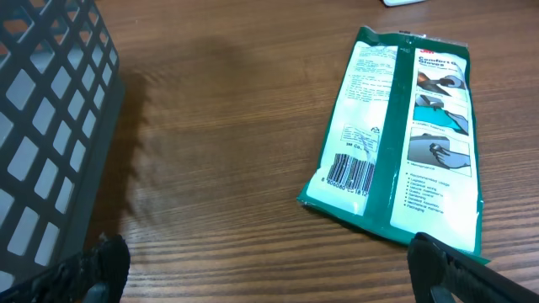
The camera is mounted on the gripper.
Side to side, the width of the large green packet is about 0.133 m.
